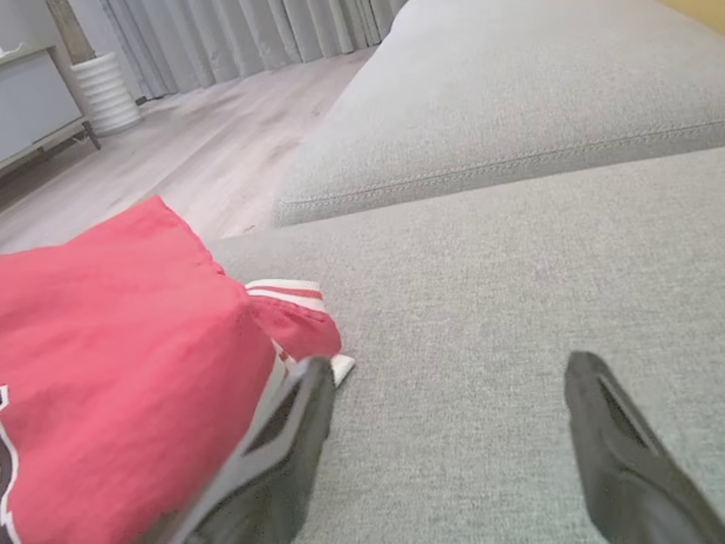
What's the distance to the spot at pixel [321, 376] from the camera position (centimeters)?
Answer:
around 10.3 cm
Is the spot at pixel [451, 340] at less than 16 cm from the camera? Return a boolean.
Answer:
false
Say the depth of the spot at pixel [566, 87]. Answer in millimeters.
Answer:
around 581 mm
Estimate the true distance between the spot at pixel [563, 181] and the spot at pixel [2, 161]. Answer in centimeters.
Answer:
around 266.7 cm
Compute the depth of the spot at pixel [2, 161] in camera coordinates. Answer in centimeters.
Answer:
around 251.3 cm
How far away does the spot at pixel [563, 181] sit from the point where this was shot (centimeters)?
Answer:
around 37.0 cm
